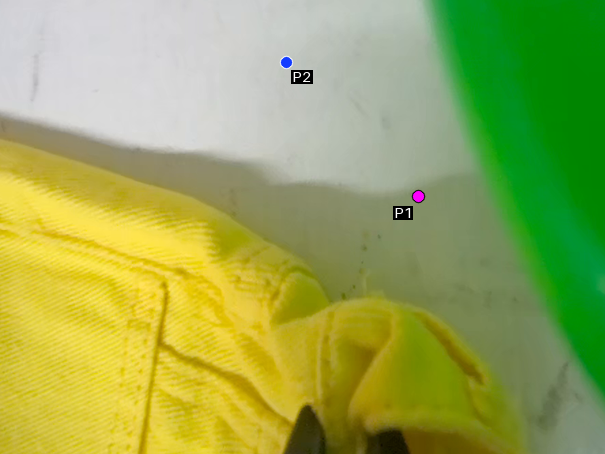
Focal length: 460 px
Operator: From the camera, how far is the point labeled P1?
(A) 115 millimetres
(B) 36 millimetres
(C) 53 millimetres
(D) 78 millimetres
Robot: (A) 115 millimetres
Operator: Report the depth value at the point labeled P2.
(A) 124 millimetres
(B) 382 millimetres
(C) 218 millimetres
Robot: (A) 124 millimetres
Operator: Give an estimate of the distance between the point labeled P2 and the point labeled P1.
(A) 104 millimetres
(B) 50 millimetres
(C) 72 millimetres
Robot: (B) 50 millimetres
